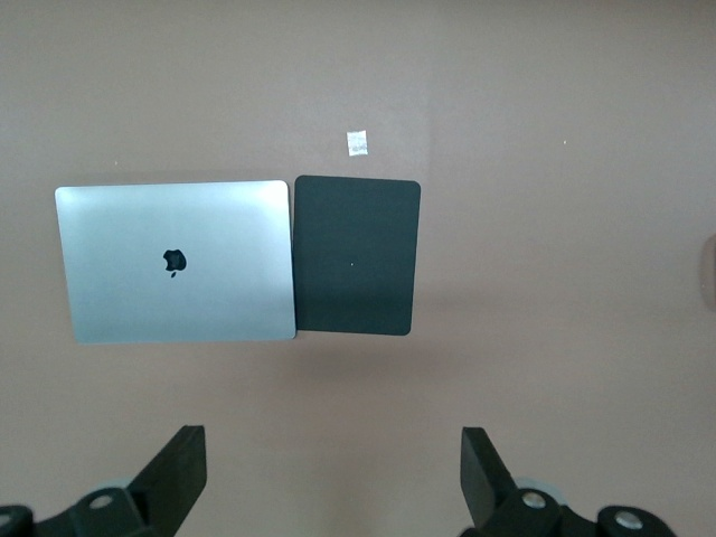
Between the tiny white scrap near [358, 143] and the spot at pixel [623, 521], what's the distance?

51 centimetres.

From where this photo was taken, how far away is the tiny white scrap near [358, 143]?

55 centimetres.

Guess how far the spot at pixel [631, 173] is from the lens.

56 centimetres.

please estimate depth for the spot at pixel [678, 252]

57 centimetres.

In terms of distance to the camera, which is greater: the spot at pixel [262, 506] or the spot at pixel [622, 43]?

The spot at pixel [262, 506].

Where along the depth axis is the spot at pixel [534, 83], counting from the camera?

54 centimetres.

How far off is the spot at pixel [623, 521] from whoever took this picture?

9 centimetres.

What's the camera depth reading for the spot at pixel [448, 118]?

55 centimetres.

